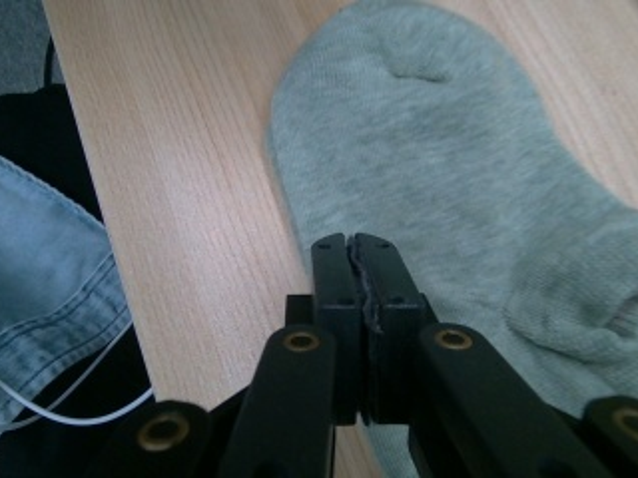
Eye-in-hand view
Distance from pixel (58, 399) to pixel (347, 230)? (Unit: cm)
Estimated: 17.5 cm.
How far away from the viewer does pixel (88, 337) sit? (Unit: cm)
It's roughly 23.4 cm from the lens.
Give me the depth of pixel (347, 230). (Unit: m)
About 0.122 m.
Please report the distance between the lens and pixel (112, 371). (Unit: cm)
Pixel (112, 371) sits about 22.7 cm away.
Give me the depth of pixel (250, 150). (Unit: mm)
I'd estimate 133 mm.
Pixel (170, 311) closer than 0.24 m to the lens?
Yes.
